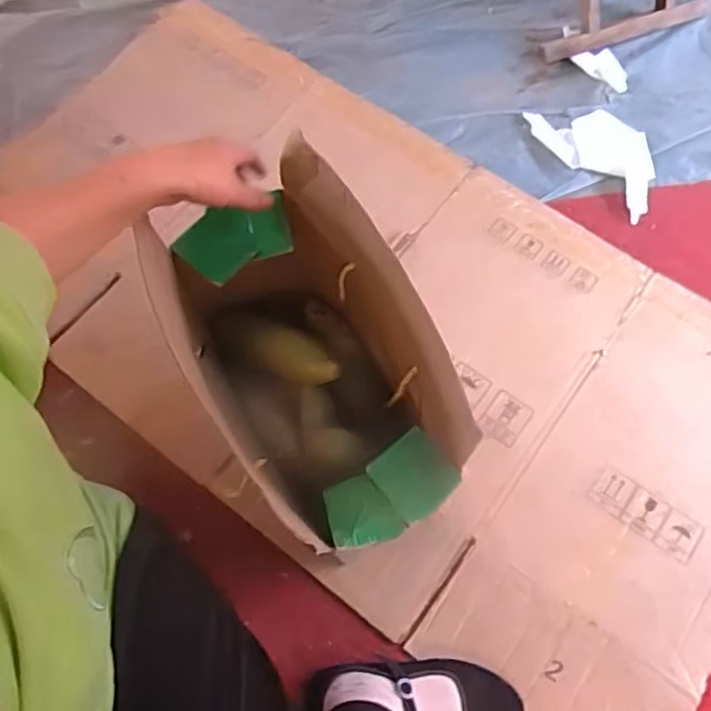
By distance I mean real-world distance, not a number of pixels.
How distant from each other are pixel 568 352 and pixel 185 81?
78.7 cm

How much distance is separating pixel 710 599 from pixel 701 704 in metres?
0.120

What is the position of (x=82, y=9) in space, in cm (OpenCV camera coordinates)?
(-48.6, -61.5, 118.1)

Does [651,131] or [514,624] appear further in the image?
[651,131]

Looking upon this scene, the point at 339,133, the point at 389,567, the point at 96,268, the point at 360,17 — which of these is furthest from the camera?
the point at 360,17

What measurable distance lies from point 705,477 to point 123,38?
1158 millimetres

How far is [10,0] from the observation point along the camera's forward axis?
122.1cm

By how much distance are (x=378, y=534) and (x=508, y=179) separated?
672 millimetres

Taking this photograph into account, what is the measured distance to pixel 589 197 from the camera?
1.015 meters

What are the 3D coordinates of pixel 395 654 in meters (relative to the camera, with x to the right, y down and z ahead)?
(0.047, 0.356, 0.772)

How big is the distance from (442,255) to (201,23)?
627mm

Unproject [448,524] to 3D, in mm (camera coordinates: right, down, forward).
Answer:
(117, 213, 822)

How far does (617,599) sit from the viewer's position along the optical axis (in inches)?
31.00

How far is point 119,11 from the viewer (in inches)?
46.05

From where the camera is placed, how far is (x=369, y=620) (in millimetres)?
790

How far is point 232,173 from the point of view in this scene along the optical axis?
594mm

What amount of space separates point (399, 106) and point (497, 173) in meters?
0.202

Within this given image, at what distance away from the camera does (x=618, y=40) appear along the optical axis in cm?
113.4

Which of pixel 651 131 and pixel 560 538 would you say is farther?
pixel 651 131

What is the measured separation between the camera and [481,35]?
1.140 m

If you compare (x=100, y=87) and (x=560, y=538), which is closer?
(x=560, y=538)

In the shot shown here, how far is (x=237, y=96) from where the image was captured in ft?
3.707

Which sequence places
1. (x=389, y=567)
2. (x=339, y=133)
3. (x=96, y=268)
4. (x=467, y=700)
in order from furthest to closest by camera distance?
(x=339, y=133)
(x=96, y=268)
(x=389, y=567)
(x=467, y=700)
